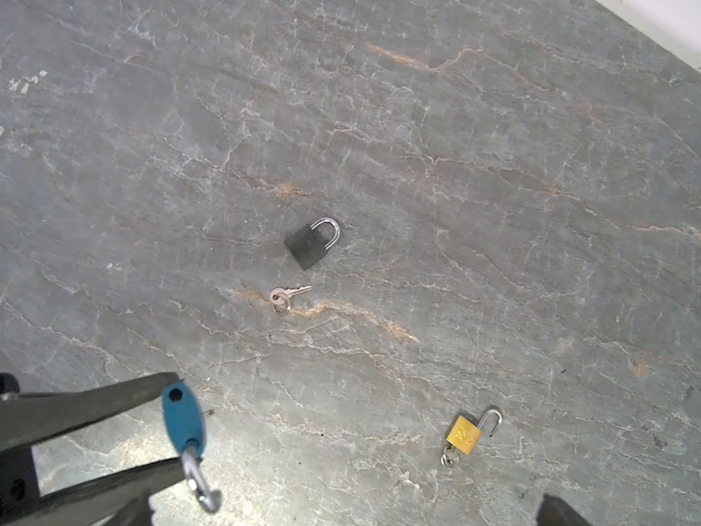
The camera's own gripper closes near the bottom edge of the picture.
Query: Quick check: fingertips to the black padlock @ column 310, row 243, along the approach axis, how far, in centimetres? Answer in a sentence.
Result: In the gripper's forward direction, the gap from the tips to the black padlock @ column 310, row 243 measures 29 centimetres.
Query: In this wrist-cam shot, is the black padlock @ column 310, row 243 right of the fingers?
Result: No
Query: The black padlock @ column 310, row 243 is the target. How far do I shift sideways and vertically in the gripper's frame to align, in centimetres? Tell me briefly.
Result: Move 3 centimetres to the left and 4 centimetres down.
